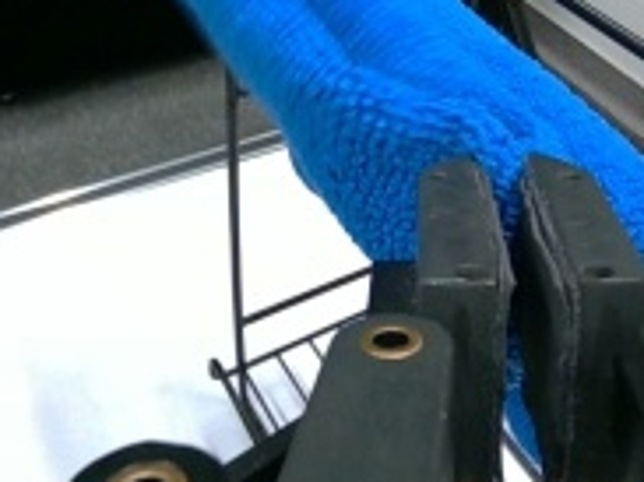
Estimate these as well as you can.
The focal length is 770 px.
### Tell me the distance between the camera and the point at (262, 153). (Unit: centimetres) Answer in JSON.
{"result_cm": 54.6}

### What is the depth value of the point at (65, 237), in centimetres? Answer in JSON.
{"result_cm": 48.6}

### What's the range from the camera to the point at (610, 65), in centimetres? Answer in JSON.
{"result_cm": 159.3}

### What is the distance between the point at (124, 420) and the point at (610, 65), measured point to point, in centimetres? Answer in JSON.
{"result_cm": 147.4}

### I'm trying to tell which is farther from the camera, the point at (124, 420) or the point at (131, 258). Answer in JSON.
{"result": "point at (131, 258)"}

